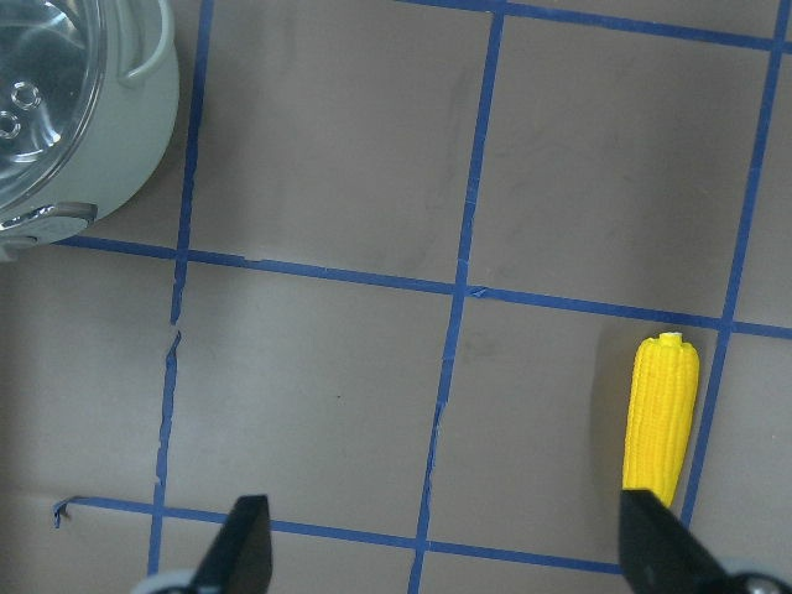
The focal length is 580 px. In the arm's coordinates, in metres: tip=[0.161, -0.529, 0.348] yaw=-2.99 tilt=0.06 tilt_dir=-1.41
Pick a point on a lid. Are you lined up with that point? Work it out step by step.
Lid: at (51, 40)
Spot straight below the gripper: (416, 345)
Error right in the image ≈ -0.257 m
Error up in the image ≈ 0.234 m
Image right, in the arm's axes = (cos(yaw), sin(yaw)) = (cos(-2.99), sin(-2.99)) = (-0.989, -0.151)
Image up, in the arm's axes = (-sin(yaw), cos(yaw)) = (0.151, -0.989)
Move = error right × image right + error up × image up = -0.257 × (-0.989, -0.151) + 0.234 × (0.151, -0.989) = (0.290, -0.193) m
Target = tip + move = (0.161, -0.529) + (0.290, -0.193) = (0.451, -0.722) m
Length of the move = √(0.290² + (-0.193)²) = 0.348 m
Lined up (within 0.02 m)? 0.348 ≥ 0.02, so no
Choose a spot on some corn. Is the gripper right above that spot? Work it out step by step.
Corn: at (666, 361)
Spot straight below the gripper: (416, 345)
Error right in the image ≈ 0.201 m
Error up in the image ≈ -0.011 m
Image right, in the arm's axes = (cos(yaw), sin(yaw)) = (cos(-2.99), sin(-2.99)) = (-0.989, -0.151)
Image up, in the arm's axes = (-sin(yaw), cos(yaw)) = (0.151, -0.989)
Move = error right × image right + error up × image up = 0.201 × (-0.989, -0.151) + (-0.011) × (0.151, -0.989) = (-0.200, -0.019) m
Target = tip + move = (0.161, -0.529) + (-0.200, -0.019) = (-0.039, -0.548) m
Length of the move = √((-0.200)² + (-0.019)²) = 0.201 m
Lined up (within 0.02 m)? 0.201 ≥ 0.02, so no
